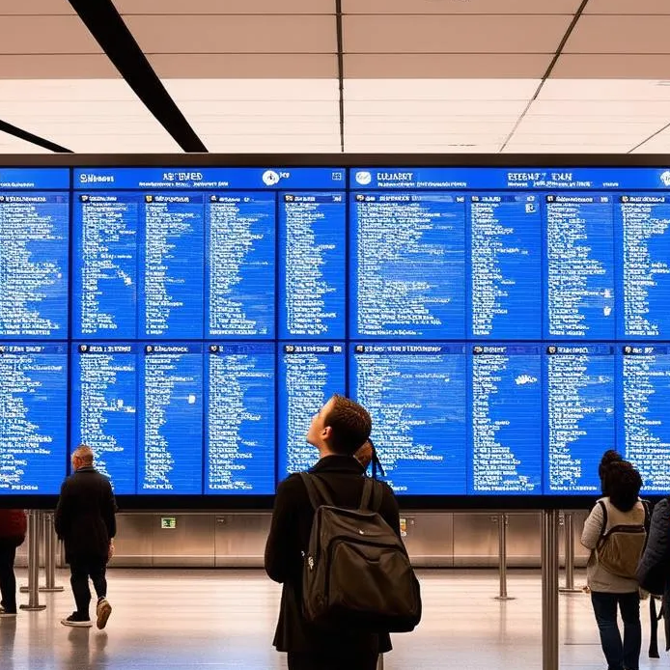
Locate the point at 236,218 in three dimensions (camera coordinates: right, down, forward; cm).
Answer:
(-50, -58, 604)

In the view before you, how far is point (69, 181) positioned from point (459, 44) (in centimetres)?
382

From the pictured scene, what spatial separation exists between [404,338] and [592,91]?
566 centimetres

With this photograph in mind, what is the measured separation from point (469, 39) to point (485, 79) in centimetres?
151

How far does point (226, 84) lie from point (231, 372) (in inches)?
201

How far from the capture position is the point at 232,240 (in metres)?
6.04

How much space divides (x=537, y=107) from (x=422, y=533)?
284 inches

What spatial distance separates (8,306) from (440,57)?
450 centimetres

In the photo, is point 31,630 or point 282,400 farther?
point 31,630

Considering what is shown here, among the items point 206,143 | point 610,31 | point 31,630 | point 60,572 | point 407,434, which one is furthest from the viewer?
point 60,572

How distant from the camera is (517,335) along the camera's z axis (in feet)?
19.5

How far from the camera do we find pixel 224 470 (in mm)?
5967

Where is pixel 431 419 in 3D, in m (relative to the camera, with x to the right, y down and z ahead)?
(0.48, 0.42, 5.92)

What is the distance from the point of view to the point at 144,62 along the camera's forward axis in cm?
970

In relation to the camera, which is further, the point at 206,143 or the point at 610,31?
the point at 206,143

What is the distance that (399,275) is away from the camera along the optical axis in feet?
19.7

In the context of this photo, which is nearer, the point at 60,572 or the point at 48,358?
the point at 48,358

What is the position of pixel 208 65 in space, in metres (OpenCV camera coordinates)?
(-1.01, -2.14, 9.61)

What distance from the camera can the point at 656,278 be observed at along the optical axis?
5.99 meters

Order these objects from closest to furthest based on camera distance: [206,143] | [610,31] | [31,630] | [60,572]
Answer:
[610,31] < [31,630] < [206,143] < [60,572]

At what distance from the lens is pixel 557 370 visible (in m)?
5.95

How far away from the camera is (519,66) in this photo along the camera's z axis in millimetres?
9665

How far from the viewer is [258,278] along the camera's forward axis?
6016mm
